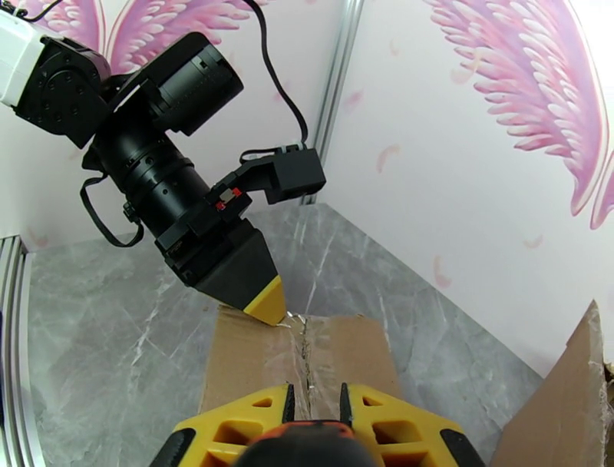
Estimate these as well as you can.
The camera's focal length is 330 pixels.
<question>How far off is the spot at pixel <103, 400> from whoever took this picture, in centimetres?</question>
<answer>26.0 cm, roughly.</answer>
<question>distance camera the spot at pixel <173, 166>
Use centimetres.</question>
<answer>Somewhere near 20.7 cm.</answer>
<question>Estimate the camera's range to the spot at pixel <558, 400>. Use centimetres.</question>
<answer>Roughly 20.4 cm from the viewpoint.</answer>
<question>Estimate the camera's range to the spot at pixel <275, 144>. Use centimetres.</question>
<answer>Approximately 72.2 cm.</answer>
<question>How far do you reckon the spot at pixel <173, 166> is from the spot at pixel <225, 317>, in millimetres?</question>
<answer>About 115 mm, straight-line.</answer>
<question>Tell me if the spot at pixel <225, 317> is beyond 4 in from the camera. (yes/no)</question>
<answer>Yes.</answer>
